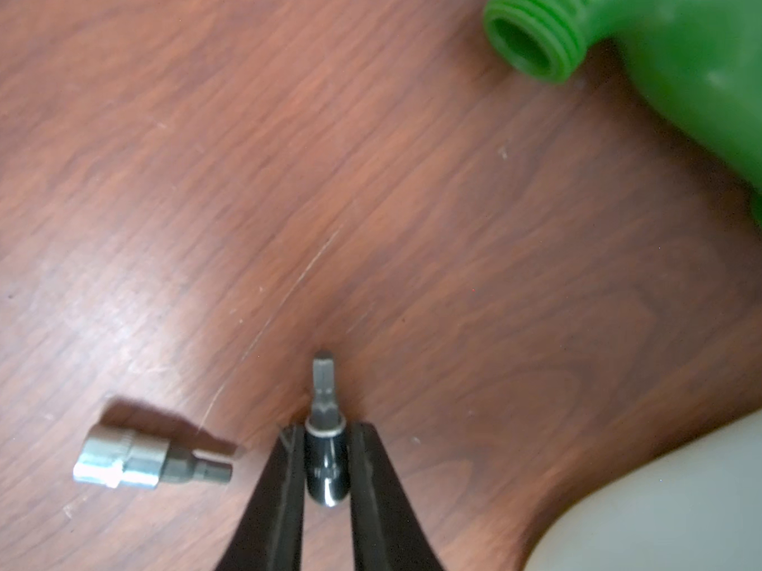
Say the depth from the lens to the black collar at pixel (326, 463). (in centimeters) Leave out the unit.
8.5
